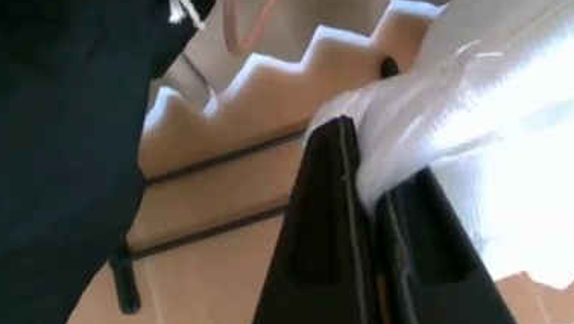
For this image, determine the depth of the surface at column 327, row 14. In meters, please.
1.203 meters.

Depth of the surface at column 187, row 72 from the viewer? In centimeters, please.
117.0 centimeters.

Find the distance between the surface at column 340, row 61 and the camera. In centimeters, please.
132.3 centimeters.

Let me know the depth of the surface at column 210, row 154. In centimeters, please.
129.6 centimeters.

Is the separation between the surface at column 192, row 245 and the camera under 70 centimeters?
No.

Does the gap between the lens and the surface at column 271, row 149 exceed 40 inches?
Yes.

